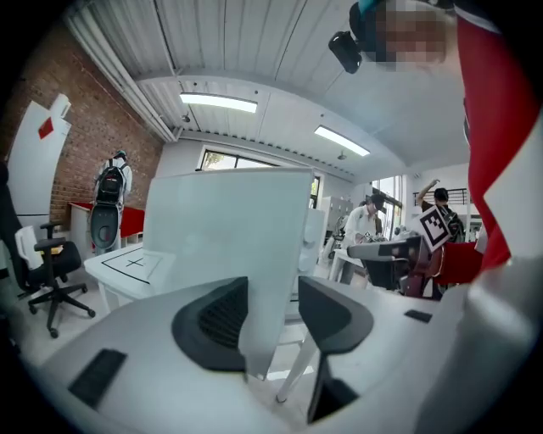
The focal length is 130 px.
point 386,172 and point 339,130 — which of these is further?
point 386,172

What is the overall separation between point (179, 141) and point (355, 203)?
566.0 cm

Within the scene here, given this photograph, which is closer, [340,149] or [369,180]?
[340,149]

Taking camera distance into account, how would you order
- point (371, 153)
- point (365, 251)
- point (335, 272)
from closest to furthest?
1. point (365, 251)
2. point (335, 272)
3. point (371, 153)

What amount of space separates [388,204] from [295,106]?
19.438 feet

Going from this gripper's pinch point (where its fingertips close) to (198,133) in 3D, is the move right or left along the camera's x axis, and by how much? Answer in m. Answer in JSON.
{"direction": "left", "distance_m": 1.847}

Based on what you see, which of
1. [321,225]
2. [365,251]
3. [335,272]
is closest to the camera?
[365,251]

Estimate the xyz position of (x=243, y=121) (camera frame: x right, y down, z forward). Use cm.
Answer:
(-58.1, -196.9, 224.7)

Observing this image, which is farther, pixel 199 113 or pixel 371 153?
pixel 371 153

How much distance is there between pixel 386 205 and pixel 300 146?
4988mm

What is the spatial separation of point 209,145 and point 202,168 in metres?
0.619

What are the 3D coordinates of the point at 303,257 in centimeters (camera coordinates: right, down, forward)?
(8.3, 10.7, 32.7)

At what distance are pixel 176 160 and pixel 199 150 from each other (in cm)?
62.1

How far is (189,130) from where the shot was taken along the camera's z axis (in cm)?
252.4

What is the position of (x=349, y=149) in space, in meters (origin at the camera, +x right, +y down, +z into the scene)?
(1.806, -1.592, 2.546)

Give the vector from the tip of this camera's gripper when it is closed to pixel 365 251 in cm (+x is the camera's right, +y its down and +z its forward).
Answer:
(14.3, 0.2, 6.8)

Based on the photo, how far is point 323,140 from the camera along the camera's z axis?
8.101ft

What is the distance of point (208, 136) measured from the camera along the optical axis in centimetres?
266.5

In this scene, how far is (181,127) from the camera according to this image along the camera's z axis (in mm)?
2361

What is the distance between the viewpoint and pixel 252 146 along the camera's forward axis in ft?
9.691

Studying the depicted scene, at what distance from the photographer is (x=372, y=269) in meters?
0.188

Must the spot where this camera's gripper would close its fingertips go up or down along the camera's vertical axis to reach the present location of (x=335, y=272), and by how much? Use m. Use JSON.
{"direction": "down", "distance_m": 0.586}

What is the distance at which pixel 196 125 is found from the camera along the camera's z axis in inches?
92.27

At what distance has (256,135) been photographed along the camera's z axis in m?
2.691

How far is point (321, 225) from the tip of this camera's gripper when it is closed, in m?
0.263

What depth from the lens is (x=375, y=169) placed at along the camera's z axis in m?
3.030

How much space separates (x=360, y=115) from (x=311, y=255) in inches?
98.20
